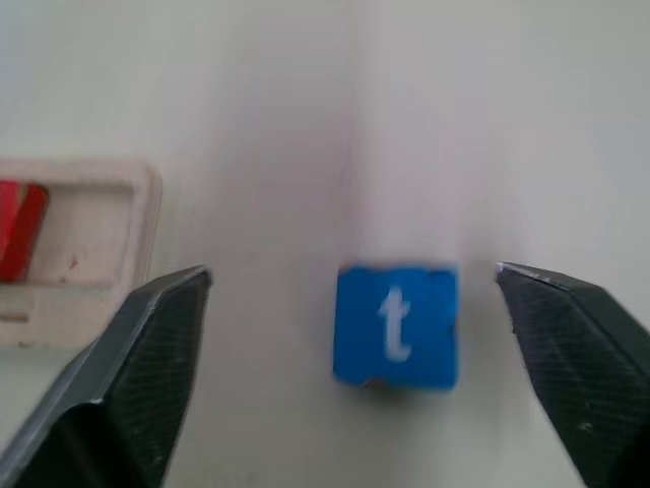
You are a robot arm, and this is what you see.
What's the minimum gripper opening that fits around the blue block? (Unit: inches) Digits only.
1.1
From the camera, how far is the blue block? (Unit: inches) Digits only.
3.8
